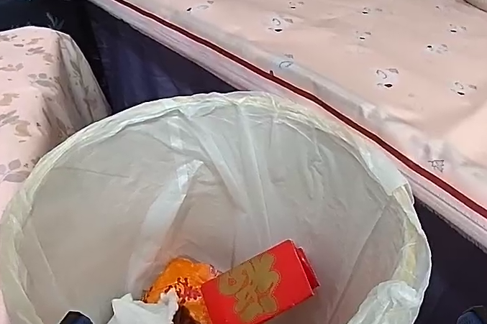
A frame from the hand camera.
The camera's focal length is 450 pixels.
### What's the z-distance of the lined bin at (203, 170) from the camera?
Looks like 37.5 centimetres.

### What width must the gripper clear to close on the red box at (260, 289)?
Just about 5.3 centimetres.

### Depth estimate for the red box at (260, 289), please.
Roughly 35.9 centimetres from the viewpoint.

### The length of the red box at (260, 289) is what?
I make the red box at (260, 289) about 9.7 centimetres.

